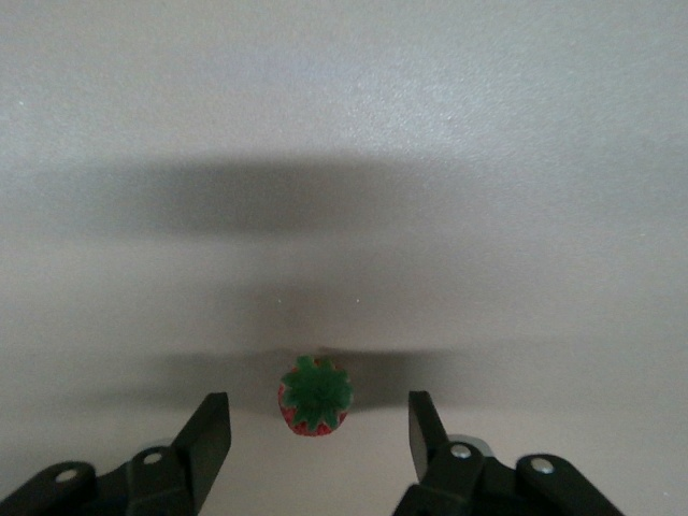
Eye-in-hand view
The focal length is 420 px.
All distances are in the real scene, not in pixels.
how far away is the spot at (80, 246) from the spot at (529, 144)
187 millimetres
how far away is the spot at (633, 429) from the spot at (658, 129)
132 millimetres
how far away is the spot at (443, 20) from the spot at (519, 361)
141 millimetres
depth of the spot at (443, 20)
149 millimetres
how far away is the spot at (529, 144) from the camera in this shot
159 millimetres
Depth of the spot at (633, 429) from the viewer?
189 millimetres
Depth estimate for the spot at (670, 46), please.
149 millimetres
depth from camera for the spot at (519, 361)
182 millimetres
